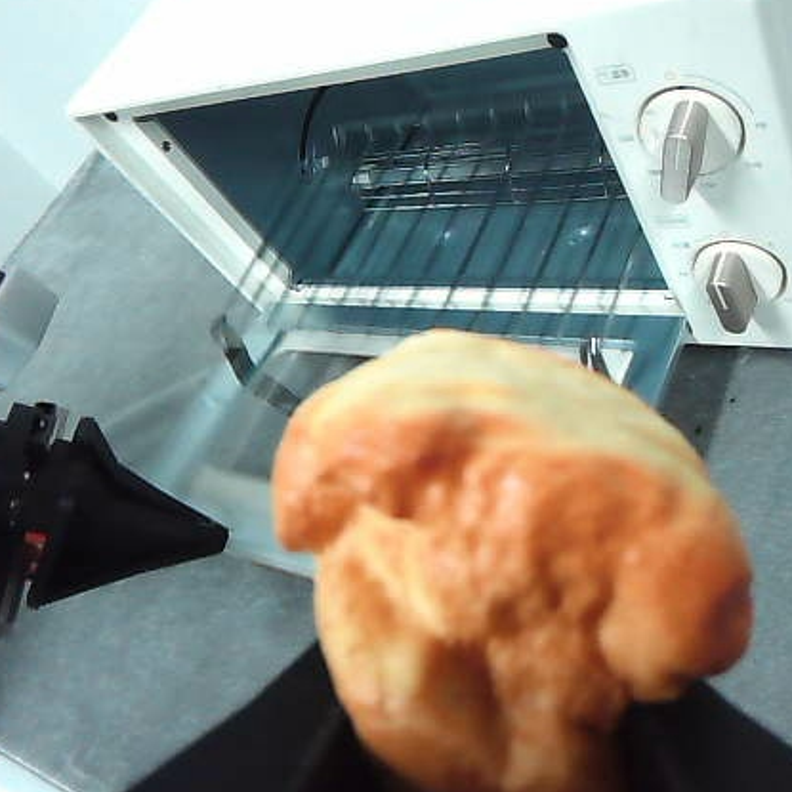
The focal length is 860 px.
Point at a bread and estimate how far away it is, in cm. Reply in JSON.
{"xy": [516, 571], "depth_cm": 7.6}
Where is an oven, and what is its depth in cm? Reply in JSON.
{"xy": [771, 56], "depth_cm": 26.2}
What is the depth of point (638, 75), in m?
0.283
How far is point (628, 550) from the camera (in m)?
0.078
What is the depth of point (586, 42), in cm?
28.1
